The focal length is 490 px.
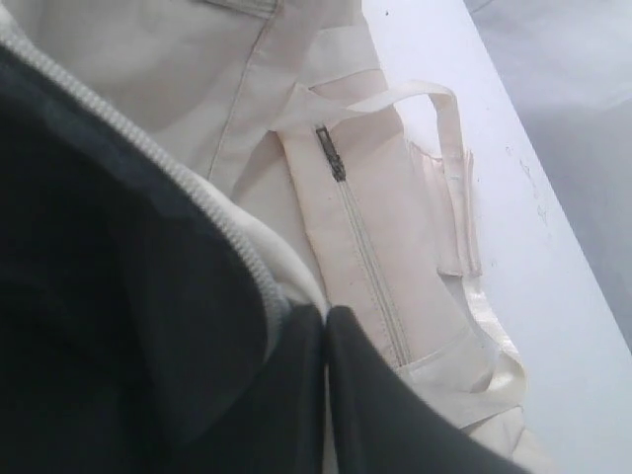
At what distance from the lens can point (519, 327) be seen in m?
0.43

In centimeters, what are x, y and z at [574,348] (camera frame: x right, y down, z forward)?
(24.6, 12.4, 46.7)

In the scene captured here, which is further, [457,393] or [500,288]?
[500,288]

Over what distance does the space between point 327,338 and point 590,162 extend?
0.54 m

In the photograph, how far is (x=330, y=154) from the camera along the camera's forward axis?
1.128 ft

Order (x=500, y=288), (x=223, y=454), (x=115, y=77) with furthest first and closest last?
(x=500, y=288)
(x=115, y=77)
(x=223, y=454)

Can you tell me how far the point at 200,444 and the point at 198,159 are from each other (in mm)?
235

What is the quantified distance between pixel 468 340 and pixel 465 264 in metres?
0.08

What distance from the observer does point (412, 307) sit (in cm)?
33.6

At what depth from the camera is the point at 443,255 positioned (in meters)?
0.39

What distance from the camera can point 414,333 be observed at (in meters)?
0.33

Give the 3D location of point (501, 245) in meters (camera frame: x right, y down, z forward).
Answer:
(0.171, 0.025, 0.449)

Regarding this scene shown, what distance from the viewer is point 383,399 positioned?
7.7 centimetres

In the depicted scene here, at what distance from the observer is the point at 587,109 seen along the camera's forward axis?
52.2cm

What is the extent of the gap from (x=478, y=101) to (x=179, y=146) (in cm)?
32.3

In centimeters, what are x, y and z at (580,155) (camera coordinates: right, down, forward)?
(29.4, -6.9, 54.5)

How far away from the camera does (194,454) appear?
0.06 meters

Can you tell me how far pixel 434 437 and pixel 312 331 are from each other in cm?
4.1

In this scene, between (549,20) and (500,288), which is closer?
(500,288)

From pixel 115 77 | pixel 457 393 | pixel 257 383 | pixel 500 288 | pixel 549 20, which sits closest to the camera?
pixel 257 383

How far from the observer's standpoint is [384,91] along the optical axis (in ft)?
1.21

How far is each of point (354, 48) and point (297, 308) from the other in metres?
0.29

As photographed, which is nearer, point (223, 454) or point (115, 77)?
point (223, 454)
